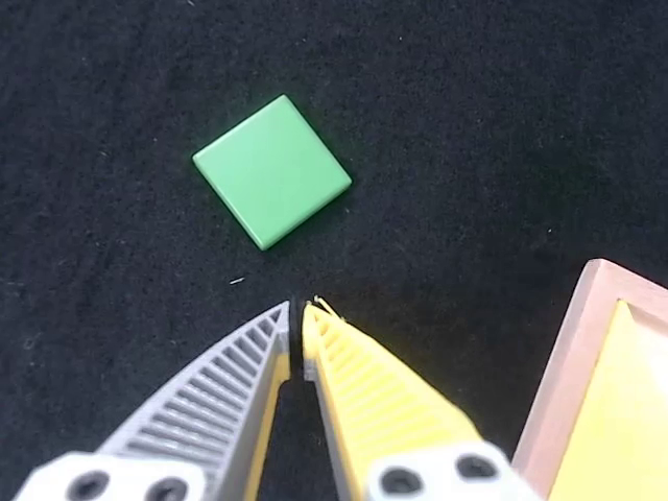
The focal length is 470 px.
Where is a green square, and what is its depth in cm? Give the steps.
Position in the image: (271, 173)
Opposite edges: (237, 125), (308, 218)
Size in the image = sqrt((308 - 237)^2 + (218 - 125)^2) = 117 px
Actual size: about 3.5 cm
Depth = focal length * actual size / size in the image = 470 * 3.5 / 117 = 14.1 cm
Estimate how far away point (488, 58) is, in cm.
16.3
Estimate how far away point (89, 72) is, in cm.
14.9
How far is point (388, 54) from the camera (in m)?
0.160
